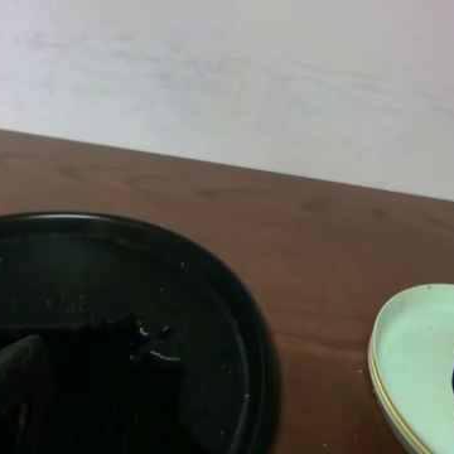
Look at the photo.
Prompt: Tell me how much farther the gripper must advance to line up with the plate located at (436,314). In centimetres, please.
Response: In the gripper's forward direction, the gap from the tips to the plate located at (436,314) measures 21cm.

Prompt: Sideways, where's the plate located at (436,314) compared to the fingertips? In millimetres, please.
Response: To be in line with the plate located at (436,314), the fingertips should slide 158mm right.

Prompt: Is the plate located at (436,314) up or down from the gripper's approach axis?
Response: To aim directly at the plate located at (436,314), the end effector must shift, in its own frame, down.

